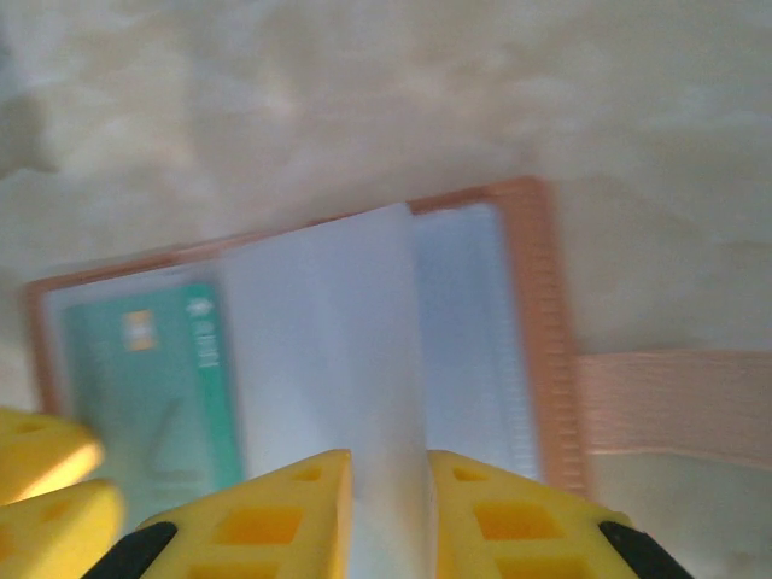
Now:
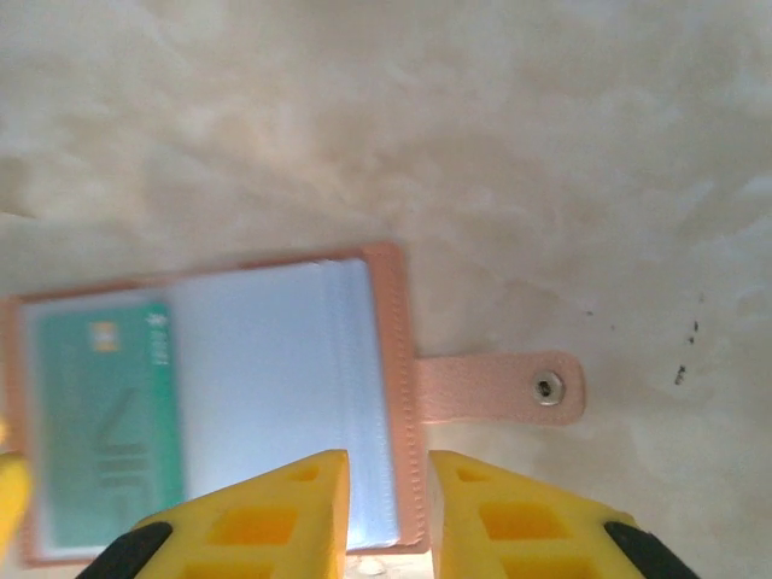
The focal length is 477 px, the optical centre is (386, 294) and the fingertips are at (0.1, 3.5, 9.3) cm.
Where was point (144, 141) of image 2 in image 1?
[176, 61]
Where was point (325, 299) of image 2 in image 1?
[435, 267]
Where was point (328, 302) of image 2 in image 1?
[440, 270]
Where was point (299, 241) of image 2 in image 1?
[392, 184]
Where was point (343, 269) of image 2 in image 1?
[461, 220]
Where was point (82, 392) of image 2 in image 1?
[120, 401]
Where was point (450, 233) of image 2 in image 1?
[627, 165]
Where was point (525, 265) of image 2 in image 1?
[760, 213]
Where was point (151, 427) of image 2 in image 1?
[204, 448]
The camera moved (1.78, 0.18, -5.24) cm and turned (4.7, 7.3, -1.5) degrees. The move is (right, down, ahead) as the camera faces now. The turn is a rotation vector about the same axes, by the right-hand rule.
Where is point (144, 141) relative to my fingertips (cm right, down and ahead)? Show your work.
Match in image 1: (176, 61)
Lens distortion: small
With the camera's turn undone = (176, 61) rotated by (-4.7, -7.3, 1.5) degrees = (114, 88)
Parallax in y = 88 - 141 = -53 px
Pixels from centre = 88 - 294 = -206 px
Depth = (focal length * move down - pixels from centre * move ahead) / parallax = (477 * 0.18 - (-206) * (-5.24)) / (-53) = (85.86 - 1079.44) / (-53) = -993.58 / (-53) = 18.7 cm
Right of the camera ~ -9.6 cm
Down from the camera ~ -6.1 cm
From the fingertips = (right, down, depth) - fingertips = (-9.6, -6.1, 18.7) - (0.1, 3.5, 9.3) = (-9.7, -9.6, 9.4) cm
Would the fingertips close on that exact spot? no
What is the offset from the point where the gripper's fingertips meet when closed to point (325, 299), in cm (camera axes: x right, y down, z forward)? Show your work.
Match in image 1: (435, 267)
Lens distortion: small
With the camera's turn undone = (435, 267) rotated by (-4.7, -7.3, 1.5) degrees = (374, 307)
Parallax in x = 374 - 325 = 49 px
Pixels from centre = 374 - 386 = -12 px
Depth = (focal length * move right - pixels from centre * move ahead) / parallax = (477 * 1.78 - (-12) * (-5.24)) / 49 = (849.06 - 62.88) / 49 = 786.18 / 49 = 16.0 cm
Right of the camera = (x - centre x) * depth / focal length = (325 - 386) * 16.0 / 477 = -2.0 cm
Down from the camera = (y - centre y) * depth / focal length = (299 - 294) * 16.0 / 477 = 0.2 cm
From the fingertips = (right, down, depth) - fingertips = (-2.0, 0.2, 16.0) - (0.1, 3.5, 9.3) = (-2.1, -3.3, 6.7) cm
Would the fingertips close on that exact spot? no
